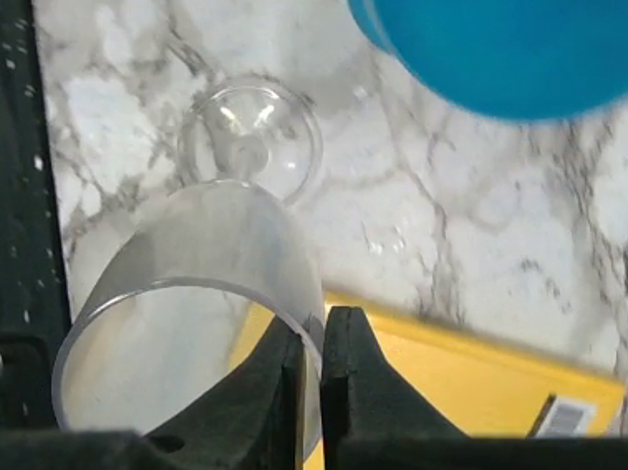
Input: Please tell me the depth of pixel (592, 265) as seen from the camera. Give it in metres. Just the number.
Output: 0.351
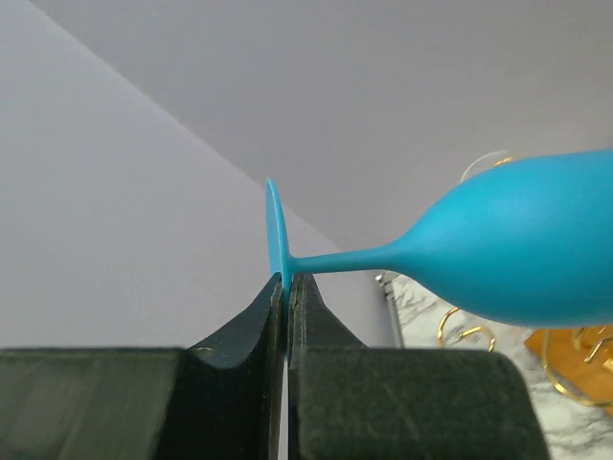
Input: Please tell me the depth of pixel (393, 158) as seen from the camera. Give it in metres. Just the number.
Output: 0.704
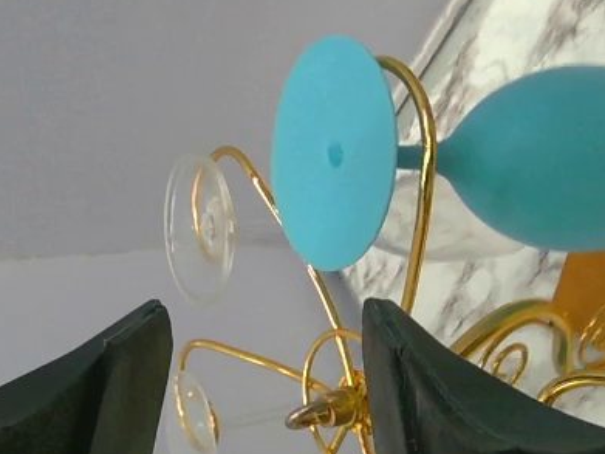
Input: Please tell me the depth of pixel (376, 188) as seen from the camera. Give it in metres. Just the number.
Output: 0.176
